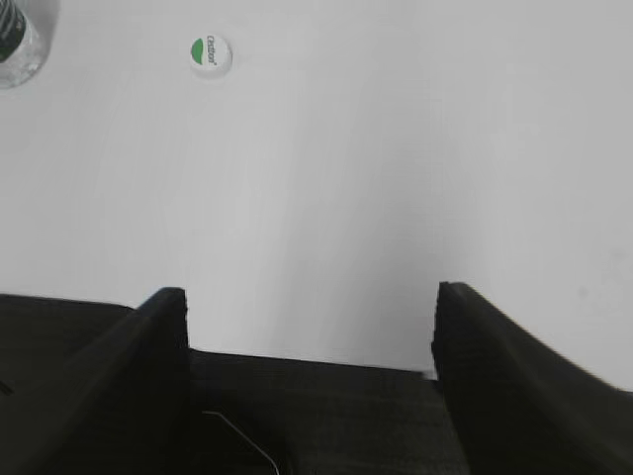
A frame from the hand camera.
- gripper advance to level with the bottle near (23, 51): 0.264 metres
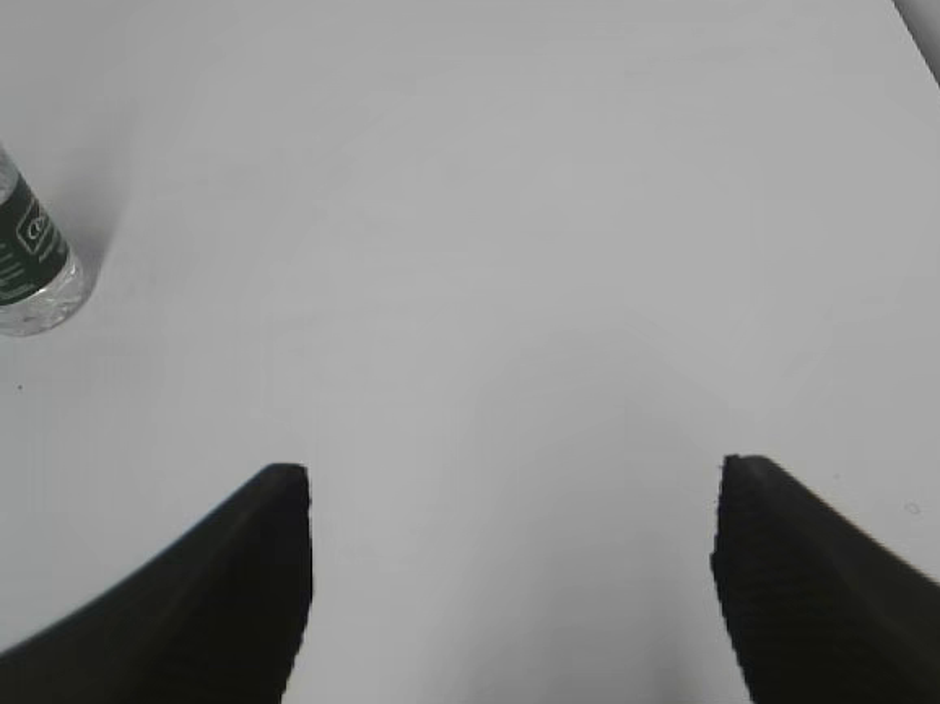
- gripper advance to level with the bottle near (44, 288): 0.278 metres
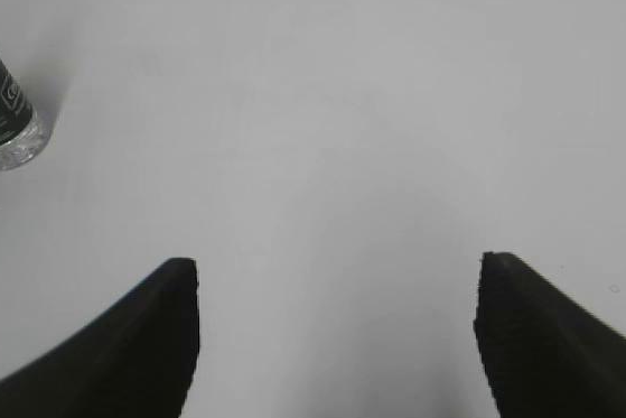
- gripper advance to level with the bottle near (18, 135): 0.280 metres
